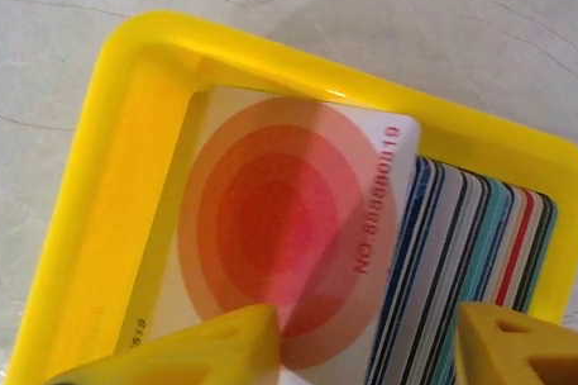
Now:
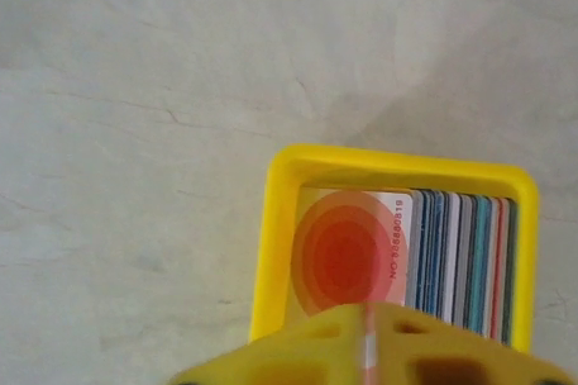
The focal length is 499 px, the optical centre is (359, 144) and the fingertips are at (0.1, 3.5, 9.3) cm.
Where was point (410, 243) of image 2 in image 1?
[400, 218]
